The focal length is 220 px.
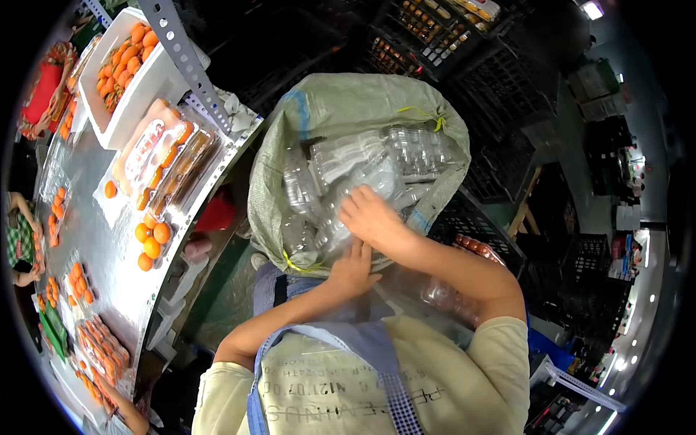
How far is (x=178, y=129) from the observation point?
308 mm

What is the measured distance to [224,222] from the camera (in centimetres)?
99.5

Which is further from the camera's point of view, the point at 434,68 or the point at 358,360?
the point at 434,68

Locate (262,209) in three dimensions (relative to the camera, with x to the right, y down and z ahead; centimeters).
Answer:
(-14.7, -1.2, 38.4)

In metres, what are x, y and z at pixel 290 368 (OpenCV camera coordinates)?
(-0.064, 0.178, 0.210)

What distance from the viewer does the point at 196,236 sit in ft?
2.885

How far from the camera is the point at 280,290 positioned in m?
0.506

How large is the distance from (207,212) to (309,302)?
706mm

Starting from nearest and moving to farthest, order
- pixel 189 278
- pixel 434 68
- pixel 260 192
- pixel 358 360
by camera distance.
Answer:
pixel 358 360 < pixel 260 192 < pixel 434 68 < pixel 189 278

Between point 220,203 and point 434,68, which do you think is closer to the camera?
point 434,68

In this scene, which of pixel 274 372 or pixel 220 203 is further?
pixel 220 203

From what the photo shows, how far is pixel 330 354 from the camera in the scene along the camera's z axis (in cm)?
24.1

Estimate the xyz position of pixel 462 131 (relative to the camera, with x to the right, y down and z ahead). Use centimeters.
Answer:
(28.7, -20.5, 46.4)

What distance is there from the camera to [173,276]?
0.823 metres

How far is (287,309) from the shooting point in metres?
0.338

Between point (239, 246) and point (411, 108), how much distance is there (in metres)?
1.264

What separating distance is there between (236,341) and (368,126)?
1.673ft

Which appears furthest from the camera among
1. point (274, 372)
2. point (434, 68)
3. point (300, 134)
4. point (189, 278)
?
point (189, 278)

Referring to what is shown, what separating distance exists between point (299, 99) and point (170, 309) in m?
1.045

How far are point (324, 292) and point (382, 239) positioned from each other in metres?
0.140

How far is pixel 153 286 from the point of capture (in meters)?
0.393

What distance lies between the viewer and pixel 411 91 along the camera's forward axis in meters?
0.444

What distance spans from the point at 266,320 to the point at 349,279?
0.160 metres
